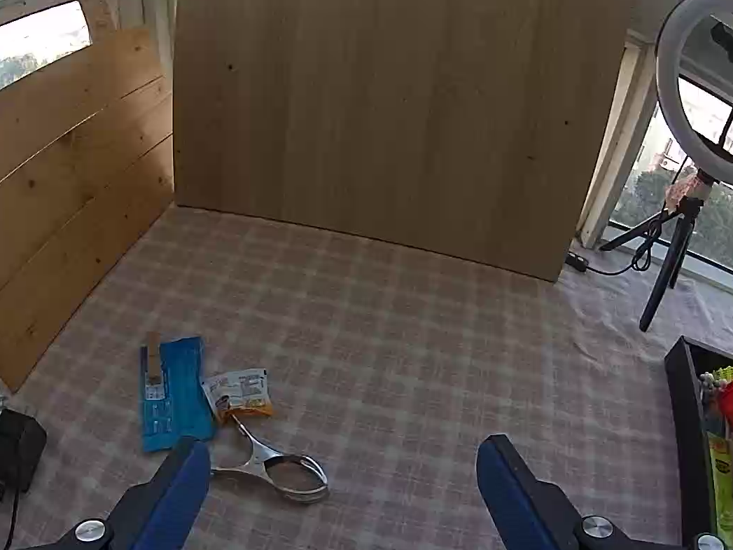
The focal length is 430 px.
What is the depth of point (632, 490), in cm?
32.4
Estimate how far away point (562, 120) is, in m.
0.402
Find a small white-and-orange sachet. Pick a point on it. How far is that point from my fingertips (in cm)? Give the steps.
Where the fingertips would meet: pixel (344, 437), depth ≈ 13.1 cm
Small white-and-orange sachet: pixel (239, 393), depth ≈ 36.8 cm
Forward = object depth − fingertip depth = 36.8 − 13.1 = 23.7 cm
Right of the fingertips ≈ -9.2 cm
Down from the fingertips ≈ 2.5 cm
Distance = √(forward² + right² + down²) = √(23.7² + (-9.2)² + 2.5²) = 25.5 cm
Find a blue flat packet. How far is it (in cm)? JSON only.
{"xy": [174, 393], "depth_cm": 37.0}
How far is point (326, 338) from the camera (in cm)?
43.1
